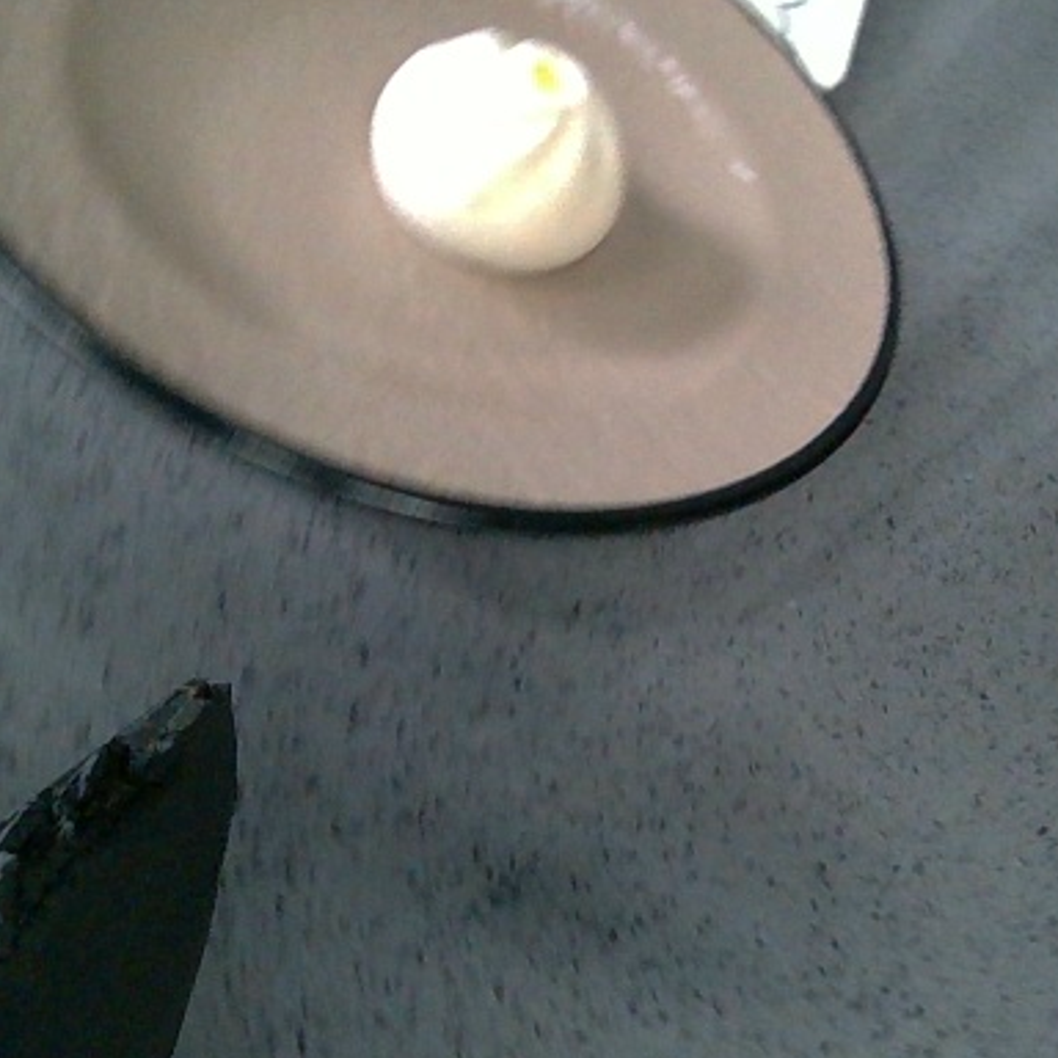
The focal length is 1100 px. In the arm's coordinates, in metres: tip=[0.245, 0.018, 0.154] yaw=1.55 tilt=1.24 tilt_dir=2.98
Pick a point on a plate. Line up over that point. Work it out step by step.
Plate: at (161, 128)
Where the gripper would land: (363, 999)
Gap right in the picture: about -0.072 m
Gap up in the picture: about 0.157 m
Picture right, in the arm's axes = (cos(yaw), sin(yaw)) = (cos(1.55), sin(1.55)) = (0.021, 1.000)
Picture up, in the arm's axes = (-sin(yaw), cos(yaw)) = (-1.000, 0.021)
Move = gap right * picture right + gap up * picture up = -0.072 * (0.021, 1.000) + 0.157 * (-1.000, 0.021) = (-0.159, -0.069) m
New position = tip + move = (0.245, 0.018) + (-0.159, -0.069) = (0.086, -0.051) m
Length of the move = sqrt((-0.159)^2 + (-0.069)^2) = 0.173 m
Lined up before the move (within 0.02 m)? 0.173 >= 0.02, so no
